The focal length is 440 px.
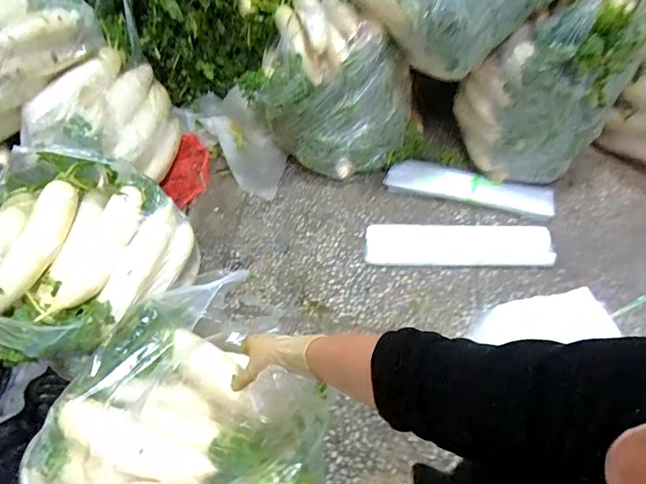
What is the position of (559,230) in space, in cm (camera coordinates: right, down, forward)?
(54.7, -2.7, 102.5)

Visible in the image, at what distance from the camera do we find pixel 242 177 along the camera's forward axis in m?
1.20

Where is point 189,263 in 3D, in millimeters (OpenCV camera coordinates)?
(-275, 45, 910)

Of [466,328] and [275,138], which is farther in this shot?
[275,138]

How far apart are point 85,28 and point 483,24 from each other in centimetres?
82.9

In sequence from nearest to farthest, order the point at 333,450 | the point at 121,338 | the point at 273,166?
the point at 121,338 < the point at 333,450 < the point at 273,166

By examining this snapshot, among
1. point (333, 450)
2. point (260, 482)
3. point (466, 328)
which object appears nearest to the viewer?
point (260, 482)

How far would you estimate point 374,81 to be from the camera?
3.478 ft

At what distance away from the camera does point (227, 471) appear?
563 mm

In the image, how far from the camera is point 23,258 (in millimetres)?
706

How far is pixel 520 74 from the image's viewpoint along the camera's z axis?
0.94 m

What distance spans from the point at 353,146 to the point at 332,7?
32.7 centimetres

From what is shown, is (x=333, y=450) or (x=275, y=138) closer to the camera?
(x=333, y=450)

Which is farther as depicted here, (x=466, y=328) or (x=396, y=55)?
(x=396, y=55)

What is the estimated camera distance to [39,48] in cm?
88.4

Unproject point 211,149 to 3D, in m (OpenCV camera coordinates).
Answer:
(-0.318, -0.265, 1.257)

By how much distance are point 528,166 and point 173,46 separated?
38.20 inches

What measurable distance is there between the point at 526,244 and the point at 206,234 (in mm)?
760

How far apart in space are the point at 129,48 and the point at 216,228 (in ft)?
1.77

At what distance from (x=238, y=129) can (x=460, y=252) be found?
2.249ft

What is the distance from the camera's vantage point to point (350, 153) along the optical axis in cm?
112.5

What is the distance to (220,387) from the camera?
29.46 inches

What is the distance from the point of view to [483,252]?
1001mm
